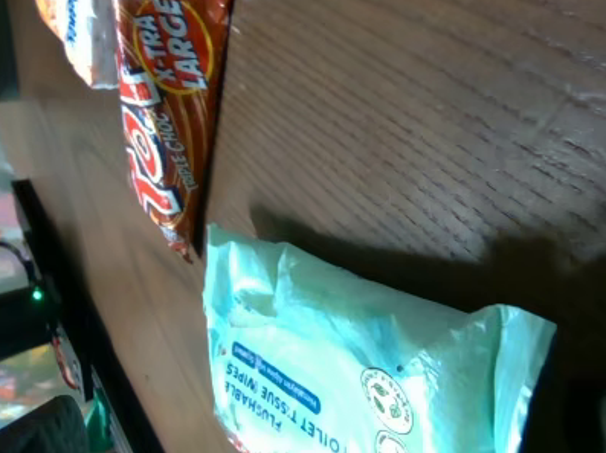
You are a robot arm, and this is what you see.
Which way must you shift to be aligned with the red snack packet: left or right?
Answer: left
The red snack packet: how far in front of the fingers, along the direction the hand points? Answer in inches.
Answer: 3.9
How much up or down, in tool terms, separates the jaws' aim from the red snack packet? Answer in inches. Positive means down.
Answer: -3.0
